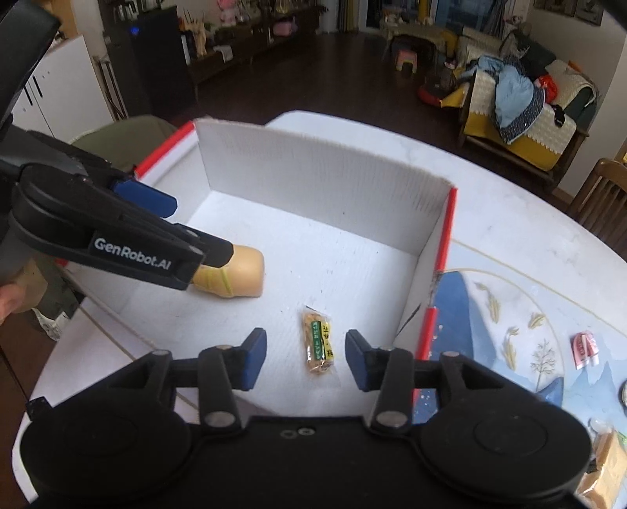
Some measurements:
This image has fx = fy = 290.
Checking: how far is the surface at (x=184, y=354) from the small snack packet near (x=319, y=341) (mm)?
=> Best guess: 128 mm.
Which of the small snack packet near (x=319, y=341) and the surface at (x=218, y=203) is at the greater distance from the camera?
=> The farther one is the surface at (x=218, y=203).
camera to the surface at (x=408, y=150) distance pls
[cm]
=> 41.6 cm, roughly.
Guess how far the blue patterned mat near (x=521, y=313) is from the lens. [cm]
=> The blue patterned mat near (x=521, y=313) sits about 27.0 cm away.
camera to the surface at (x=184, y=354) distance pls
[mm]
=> Around 251 mm.
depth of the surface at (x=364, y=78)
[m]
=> Its depth is about 2.185 m.
